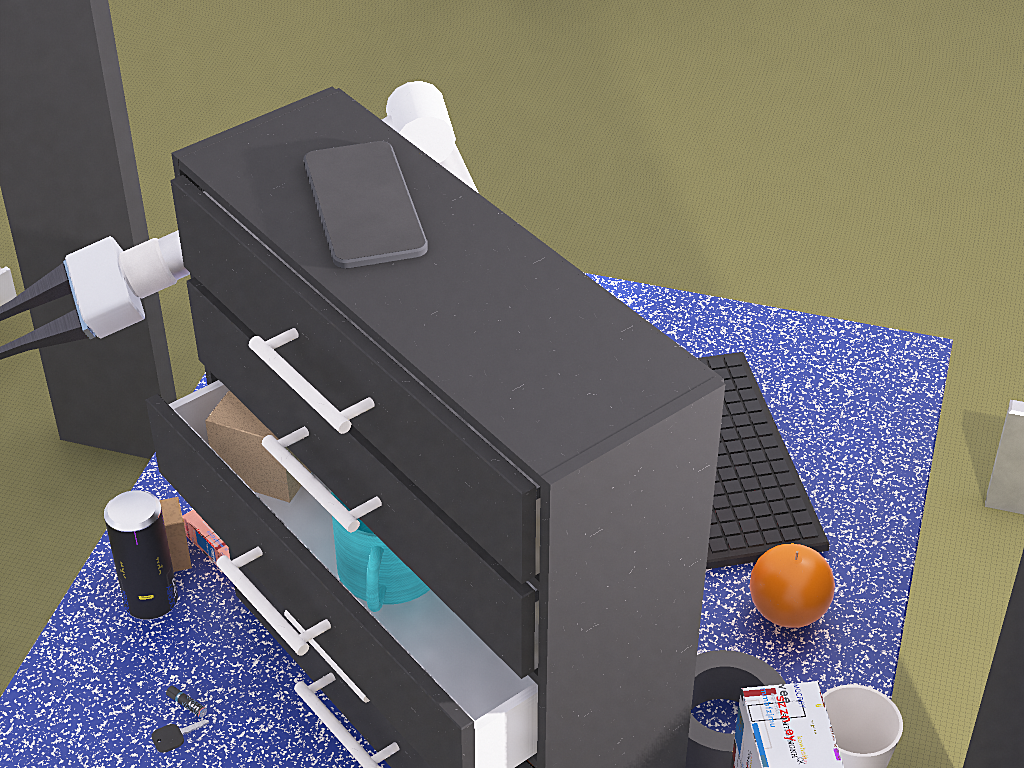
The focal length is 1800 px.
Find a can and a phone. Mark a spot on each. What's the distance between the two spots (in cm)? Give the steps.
Can: pixel (141, 554), depth ≈ 169.0 cm
Phone: pixel (364, 205), depth ≈ 137.0 cm
Difference across the image ≈ 37.9 cm
Depth difference = 169.0 − 137.0 = 32.0 cm
Straight-line distance = √(difference across the image² + depth difference²) = √(37.9² + 32.0²) = 49.6 cm
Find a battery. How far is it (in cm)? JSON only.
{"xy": [186, 701], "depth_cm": 167.0}
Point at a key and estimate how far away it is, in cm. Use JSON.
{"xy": [173, 735], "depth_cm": 165.0}
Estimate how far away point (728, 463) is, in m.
1.89
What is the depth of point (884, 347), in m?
2.06
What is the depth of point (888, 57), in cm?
410.0
